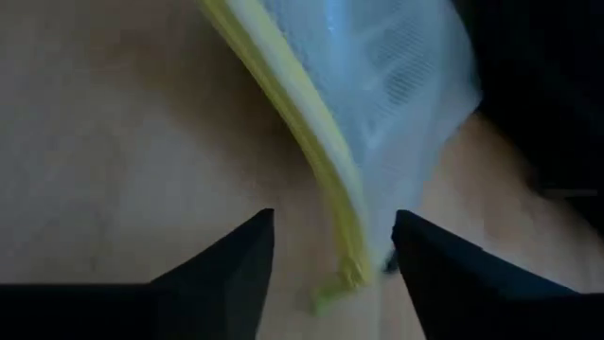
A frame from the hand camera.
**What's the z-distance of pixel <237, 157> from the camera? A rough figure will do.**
145 millimetres

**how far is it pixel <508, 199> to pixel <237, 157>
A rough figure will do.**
204 millimetres

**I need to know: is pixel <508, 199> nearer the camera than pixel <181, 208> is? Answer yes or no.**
No

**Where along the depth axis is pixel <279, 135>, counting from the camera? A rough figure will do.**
157 millimetres

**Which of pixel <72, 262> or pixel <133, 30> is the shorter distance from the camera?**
Pixel <72, 262>

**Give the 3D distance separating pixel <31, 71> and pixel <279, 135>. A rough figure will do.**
103 millimetres

